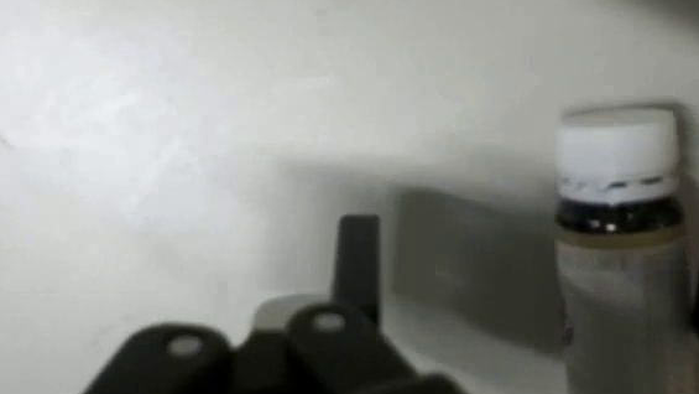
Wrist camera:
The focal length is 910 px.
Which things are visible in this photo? The photo shows a bottle and part of a black gripper against a pale surface.
How far away does the white table at (141, 29) sit from the point where this was shot? Reply in plain English. Roughly 0.180 m.
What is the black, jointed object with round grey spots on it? A robotic gripper.
In this picture, how far from the camera is the point at (589, 36)? Reply in plain English. About 0.175 m.
Give me the range from the camera to the point at (71, 214). Reply in plain English. It's about 0.190 m away.
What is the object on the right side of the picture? It is a small bottle with a white cap.
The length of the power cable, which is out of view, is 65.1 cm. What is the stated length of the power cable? 65.1 cm
